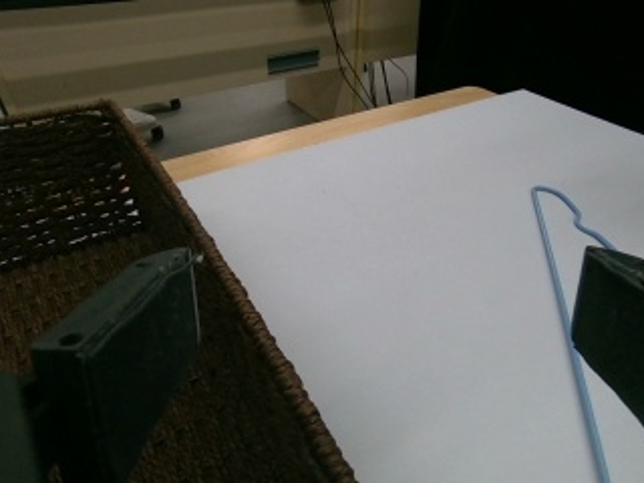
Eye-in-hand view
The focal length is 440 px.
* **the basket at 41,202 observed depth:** 34.7 cm
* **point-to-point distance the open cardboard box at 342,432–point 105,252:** not in this picture
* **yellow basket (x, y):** not in this picture
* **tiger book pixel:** tiger book not found
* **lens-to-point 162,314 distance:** 8.1 cm
